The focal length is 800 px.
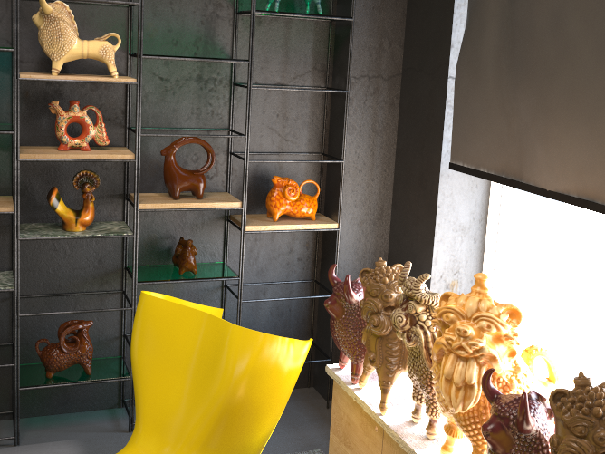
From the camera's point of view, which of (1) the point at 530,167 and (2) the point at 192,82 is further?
(2) the point at 192,82

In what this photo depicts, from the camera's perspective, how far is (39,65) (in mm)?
3511

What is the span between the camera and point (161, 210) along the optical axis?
3.58 meters

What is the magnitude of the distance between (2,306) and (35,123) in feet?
2.81

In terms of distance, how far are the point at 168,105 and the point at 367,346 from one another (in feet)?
5.13

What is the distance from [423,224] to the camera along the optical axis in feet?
12.5

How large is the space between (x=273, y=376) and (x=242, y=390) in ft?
0.39

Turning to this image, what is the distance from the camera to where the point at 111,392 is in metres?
3.98

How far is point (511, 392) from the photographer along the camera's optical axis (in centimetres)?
232

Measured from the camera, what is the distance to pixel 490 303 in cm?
229

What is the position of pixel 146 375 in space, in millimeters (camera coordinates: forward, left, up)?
(2858, 551, -522)

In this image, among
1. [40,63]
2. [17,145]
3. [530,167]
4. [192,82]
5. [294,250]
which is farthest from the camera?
[294,250]

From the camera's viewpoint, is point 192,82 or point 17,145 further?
point 192,82

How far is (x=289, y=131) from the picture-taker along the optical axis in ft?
13.1

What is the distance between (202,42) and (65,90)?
669 mm

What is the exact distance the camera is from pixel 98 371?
12.3 feet

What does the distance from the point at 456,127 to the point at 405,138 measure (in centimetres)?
47

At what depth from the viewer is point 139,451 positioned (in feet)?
9.14

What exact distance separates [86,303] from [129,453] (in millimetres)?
1206

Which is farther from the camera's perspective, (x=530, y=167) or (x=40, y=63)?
(x=40, y=63)

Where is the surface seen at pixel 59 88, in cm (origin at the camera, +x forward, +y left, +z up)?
(356, 109, 62)

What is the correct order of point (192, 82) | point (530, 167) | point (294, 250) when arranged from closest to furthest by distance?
1. point (530, 167)
2. point (192, 82)
3. point (294, 250)

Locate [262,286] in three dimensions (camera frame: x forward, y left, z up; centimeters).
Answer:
(414, 21, -31)
